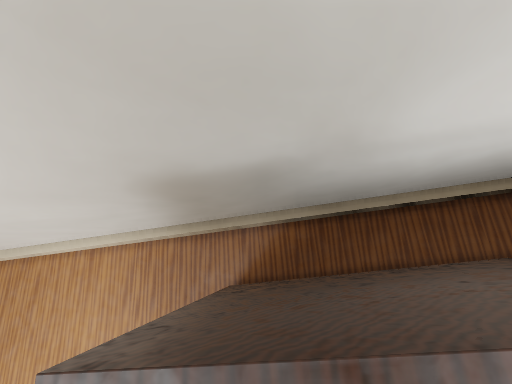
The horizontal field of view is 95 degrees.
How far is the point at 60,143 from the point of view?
1.038 ft

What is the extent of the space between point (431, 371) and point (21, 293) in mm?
1681

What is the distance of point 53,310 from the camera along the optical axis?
1.120 metres

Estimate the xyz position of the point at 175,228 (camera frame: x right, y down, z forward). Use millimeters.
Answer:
(-347, 157, 1010)

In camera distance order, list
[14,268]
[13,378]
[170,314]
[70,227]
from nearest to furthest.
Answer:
[170,314], [70,227], [13,378], [14,268]

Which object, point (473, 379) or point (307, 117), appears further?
point (307, 117)

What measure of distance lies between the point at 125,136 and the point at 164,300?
0.941 m

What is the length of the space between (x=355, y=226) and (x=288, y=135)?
29.61 inches

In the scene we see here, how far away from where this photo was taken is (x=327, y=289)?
24.09 inches

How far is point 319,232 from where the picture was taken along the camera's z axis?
99.8cm

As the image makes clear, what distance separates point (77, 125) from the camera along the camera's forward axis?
0.930 ft

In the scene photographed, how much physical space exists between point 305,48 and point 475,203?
1100 millimetres

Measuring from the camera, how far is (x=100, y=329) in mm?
1057

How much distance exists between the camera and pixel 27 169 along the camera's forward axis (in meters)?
0.377

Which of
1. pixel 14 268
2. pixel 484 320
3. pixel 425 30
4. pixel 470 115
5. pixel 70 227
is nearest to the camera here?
pixel 425 30

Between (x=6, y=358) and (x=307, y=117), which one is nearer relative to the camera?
(x=307, y=117)

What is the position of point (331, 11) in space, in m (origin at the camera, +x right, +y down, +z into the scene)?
(0.059, -0.141, 0.183)

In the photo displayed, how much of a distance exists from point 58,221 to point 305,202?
80.7 centimetres

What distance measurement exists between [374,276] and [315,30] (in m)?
0.774

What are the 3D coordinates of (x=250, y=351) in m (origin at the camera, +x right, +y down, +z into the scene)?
(-0.006, 0.176, 0.258)

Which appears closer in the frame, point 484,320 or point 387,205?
point 484,320

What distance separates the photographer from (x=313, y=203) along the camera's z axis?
0.894 m

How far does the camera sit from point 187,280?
3.427ft
